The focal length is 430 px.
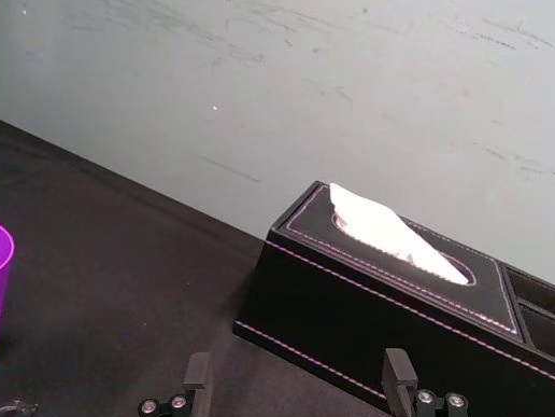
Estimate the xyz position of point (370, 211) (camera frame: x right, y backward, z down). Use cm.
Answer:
(6.9, -31.8, 0.3)

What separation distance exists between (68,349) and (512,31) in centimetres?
59.7

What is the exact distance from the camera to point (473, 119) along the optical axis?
0.584 metres

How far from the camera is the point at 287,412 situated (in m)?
0.269

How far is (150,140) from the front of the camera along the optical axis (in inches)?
29.71

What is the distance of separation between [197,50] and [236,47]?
67 mm

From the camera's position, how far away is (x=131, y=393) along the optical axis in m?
0.244

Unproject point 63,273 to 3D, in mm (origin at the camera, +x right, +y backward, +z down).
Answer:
(-162, -315, 49)

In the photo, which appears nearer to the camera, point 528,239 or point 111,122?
point 528,239

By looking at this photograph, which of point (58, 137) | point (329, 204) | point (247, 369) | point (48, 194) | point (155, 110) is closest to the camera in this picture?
point (247, 369)

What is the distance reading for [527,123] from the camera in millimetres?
566

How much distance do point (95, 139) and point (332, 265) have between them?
0.663 meters

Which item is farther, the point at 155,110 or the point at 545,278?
the point at 155,110

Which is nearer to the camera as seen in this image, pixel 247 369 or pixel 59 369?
pixel 59 369

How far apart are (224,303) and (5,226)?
18.9 centimetres

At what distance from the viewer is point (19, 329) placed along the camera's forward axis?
259 mm

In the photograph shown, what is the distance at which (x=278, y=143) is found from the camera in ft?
2.236

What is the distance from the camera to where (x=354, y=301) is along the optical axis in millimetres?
274

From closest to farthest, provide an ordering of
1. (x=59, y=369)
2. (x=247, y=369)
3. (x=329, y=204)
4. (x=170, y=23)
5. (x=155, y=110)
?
1. (x=59, y=369)
2. (x=247, y=369)
3. (x=329, y=204)
4. (x=170, y=23)
5. (x=155, y=110)

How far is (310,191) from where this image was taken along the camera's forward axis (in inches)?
14.12

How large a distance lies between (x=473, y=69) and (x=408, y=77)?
8.3 cm

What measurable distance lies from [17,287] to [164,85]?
0.499 metres

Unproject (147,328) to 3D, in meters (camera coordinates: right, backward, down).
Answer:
(-0.092, -0.293, 0.084)
